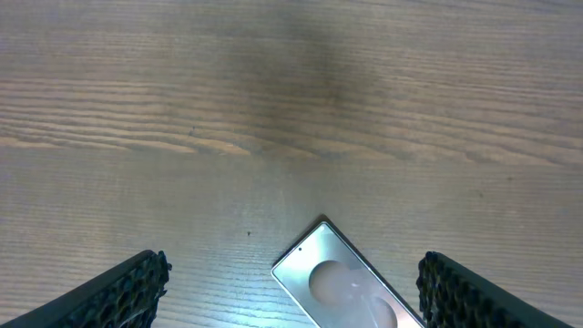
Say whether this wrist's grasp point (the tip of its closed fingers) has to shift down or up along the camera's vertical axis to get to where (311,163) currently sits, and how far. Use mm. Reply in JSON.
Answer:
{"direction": "up", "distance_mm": 35}

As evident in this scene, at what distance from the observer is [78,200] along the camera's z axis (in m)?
0.320

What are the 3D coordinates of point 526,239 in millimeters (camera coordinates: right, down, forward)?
(252, 81, 316)

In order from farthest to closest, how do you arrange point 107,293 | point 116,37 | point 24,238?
point 116,37 → point 24,238 → point 107,293

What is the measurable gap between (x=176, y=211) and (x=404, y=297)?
0.257 meters

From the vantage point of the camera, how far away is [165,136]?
333mm

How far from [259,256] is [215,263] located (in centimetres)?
4.6

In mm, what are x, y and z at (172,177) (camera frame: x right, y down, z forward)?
(-133, 14, 325)

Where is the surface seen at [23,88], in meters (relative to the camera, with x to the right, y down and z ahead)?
(-0.315, -0.088, 0.341)

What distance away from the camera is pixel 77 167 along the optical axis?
1.071ft

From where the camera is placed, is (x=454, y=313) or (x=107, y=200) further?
(x=107, y=200)

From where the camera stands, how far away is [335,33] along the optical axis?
1.161 ft

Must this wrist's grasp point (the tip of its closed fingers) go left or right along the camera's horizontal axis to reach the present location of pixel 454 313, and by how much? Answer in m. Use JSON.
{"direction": "right", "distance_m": 0.044}

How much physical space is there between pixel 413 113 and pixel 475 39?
12.5 cm

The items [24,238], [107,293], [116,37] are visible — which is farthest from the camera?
[116,37]

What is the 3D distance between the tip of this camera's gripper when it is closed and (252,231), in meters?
0.228

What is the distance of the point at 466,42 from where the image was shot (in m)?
0.353

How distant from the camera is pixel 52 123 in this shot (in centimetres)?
33.5

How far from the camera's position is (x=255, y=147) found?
0.331 m

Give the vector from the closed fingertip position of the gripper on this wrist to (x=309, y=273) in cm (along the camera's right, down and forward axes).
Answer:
(1.7, 8.0, 21.2)

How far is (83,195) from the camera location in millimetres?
321

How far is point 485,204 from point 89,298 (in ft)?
1.192

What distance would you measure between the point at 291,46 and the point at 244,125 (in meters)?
0.111

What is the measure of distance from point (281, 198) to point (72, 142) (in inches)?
9.65

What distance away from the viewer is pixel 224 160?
1.077 feet

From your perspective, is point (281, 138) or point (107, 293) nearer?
point (107, 293)
